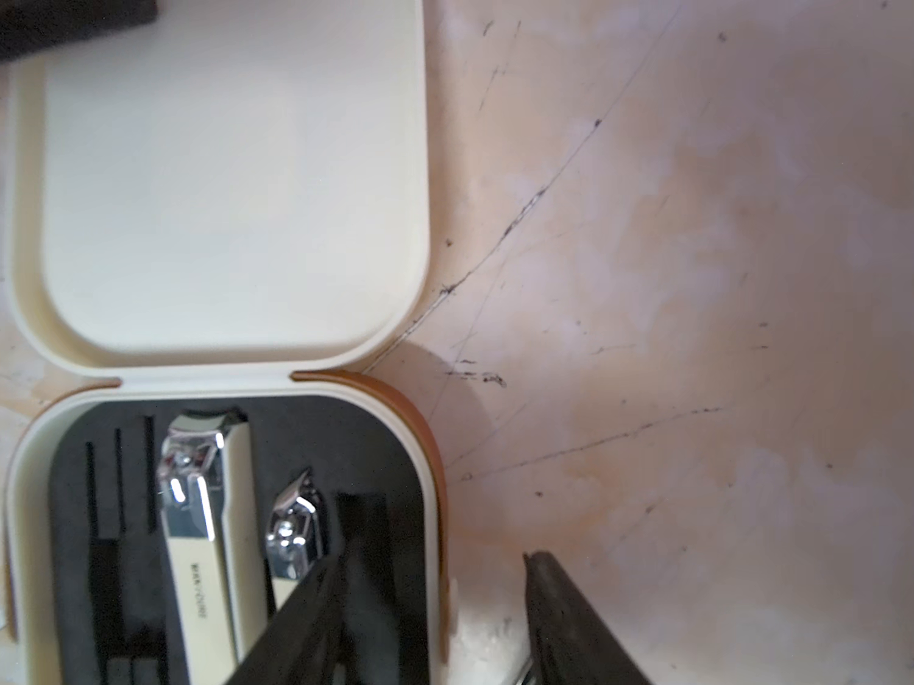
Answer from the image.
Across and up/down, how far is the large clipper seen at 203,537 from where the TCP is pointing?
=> left by 2.0 inches, up by 0.5 inches
